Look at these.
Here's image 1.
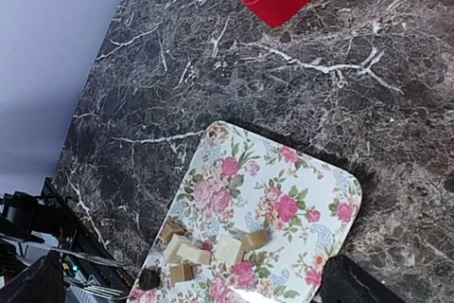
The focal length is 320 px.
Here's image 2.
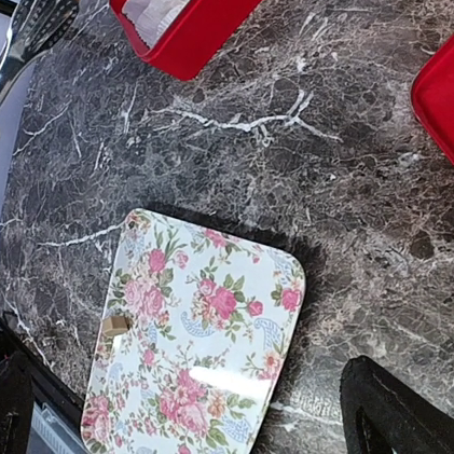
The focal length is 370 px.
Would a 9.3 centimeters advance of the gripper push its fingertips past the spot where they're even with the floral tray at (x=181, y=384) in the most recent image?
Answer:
no
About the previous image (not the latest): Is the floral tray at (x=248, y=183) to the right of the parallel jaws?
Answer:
yes
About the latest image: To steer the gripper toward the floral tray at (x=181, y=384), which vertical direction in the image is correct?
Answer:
down
